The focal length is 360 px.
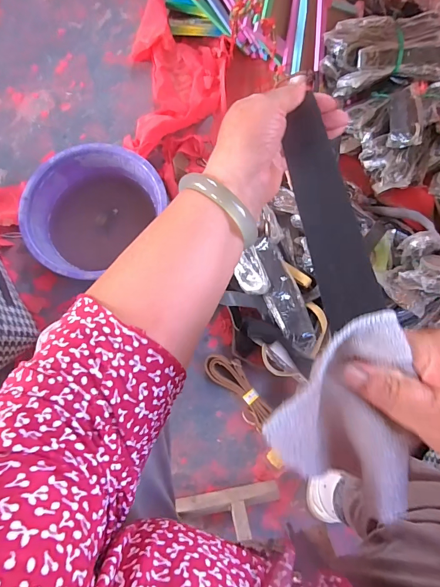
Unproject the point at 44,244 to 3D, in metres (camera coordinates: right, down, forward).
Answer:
(-0.366, -0.103, 0.751)

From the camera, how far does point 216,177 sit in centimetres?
26.4

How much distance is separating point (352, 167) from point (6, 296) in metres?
0.80

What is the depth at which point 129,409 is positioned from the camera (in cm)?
23.7

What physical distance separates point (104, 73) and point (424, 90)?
2.619 feet

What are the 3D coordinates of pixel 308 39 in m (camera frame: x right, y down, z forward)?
(0.201, -0.581, 0.804)

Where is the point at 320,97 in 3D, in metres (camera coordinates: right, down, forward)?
(0.085, -0.165, 0.300)

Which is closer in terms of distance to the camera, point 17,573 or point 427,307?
point 17,573

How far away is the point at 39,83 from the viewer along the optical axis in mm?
923

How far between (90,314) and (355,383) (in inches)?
6.74

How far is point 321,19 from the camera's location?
0.79 meters

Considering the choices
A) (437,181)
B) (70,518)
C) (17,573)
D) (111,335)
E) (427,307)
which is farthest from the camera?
(437,181)

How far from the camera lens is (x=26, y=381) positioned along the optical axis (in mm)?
226

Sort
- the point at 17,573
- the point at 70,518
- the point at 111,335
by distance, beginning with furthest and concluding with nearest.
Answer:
the point at 111,335
the point at 70,518
the point at 17,573

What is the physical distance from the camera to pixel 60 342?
23.7 centimetres

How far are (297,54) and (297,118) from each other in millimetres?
674

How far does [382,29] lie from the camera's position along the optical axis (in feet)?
2.61

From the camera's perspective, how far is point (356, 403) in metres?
0.20

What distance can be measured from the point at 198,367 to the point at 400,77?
2.669 ft

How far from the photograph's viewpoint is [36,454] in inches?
7.52

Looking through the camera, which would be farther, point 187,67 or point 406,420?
point 187,67

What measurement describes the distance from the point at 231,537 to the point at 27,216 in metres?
0.74

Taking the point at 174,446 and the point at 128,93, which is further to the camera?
the point at 128,93
